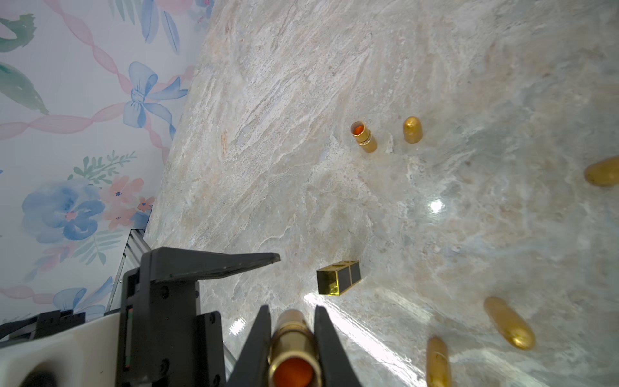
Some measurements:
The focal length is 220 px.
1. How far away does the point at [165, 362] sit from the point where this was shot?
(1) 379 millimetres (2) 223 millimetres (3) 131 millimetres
3
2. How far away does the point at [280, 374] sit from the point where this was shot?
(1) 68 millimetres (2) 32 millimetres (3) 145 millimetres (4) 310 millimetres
1
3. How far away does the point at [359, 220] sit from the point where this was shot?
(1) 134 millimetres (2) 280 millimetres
2
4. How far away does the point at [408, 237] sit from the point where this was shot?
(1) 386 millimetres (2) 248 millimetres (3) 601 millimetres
2
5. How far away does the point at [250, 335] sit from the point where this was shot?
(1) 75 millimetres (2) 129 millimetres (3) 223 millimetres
1
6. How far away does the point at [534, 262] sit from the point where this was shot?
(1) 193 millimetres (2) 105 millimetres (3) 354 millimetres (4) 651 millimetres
1
